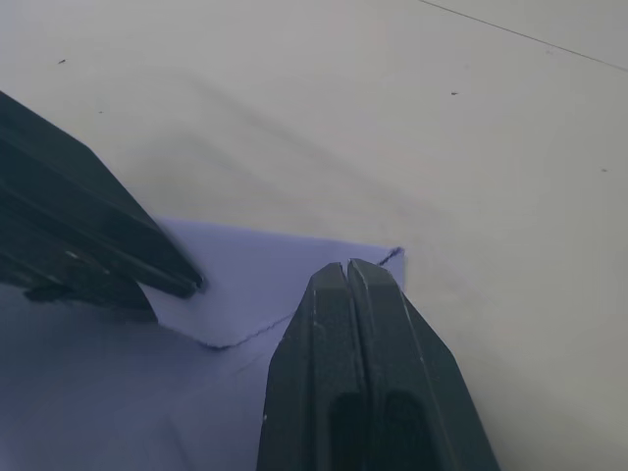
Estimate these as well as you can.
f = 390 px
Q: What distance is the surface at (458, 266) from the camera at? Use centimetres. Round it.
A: 11
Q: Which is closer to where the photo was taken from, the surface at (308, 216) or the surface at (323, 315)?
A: surface at (323, 315)
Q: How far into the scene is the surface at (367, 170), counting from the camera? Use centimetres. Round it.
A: 13
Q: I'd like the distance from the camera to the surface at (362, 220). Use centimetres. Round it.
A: 12
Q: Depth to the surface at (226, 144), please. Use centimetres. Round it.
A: 15
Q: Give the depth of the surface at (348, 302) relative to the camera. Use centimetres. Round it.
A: 7
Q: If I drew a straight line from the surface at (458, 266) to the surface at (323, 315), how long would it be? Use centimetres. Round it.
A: 5
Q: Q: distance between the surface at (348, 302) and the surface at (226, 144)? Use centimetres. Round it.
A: 10
